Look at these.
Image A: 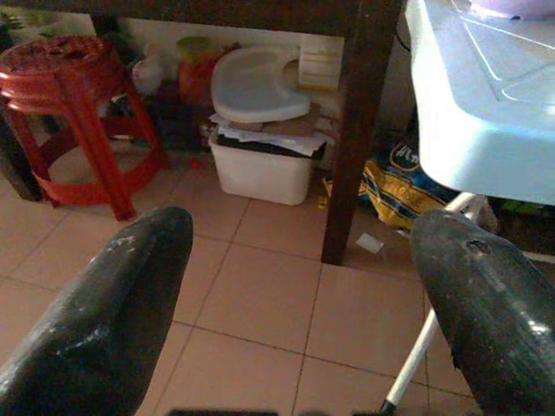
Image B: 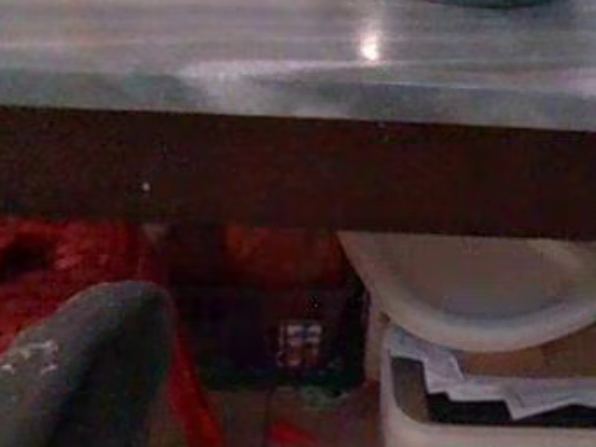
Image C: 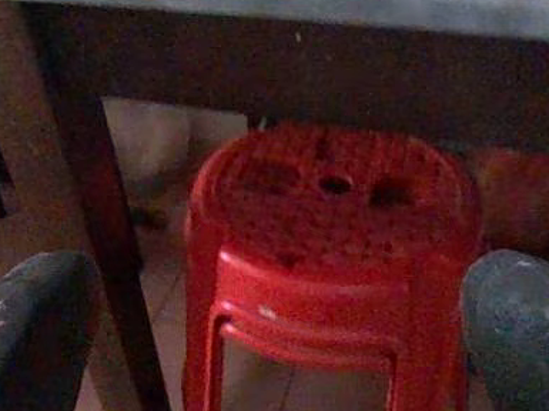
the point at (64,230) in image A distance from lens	106.6 cm
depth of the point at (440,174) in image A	21.3 cm
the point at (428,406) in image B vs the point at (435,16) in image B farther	the point at (428,406) in image B
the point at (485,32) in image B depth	27.7 cm
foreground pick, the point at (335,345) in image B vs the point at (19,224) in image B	the point at (19,224) in image B
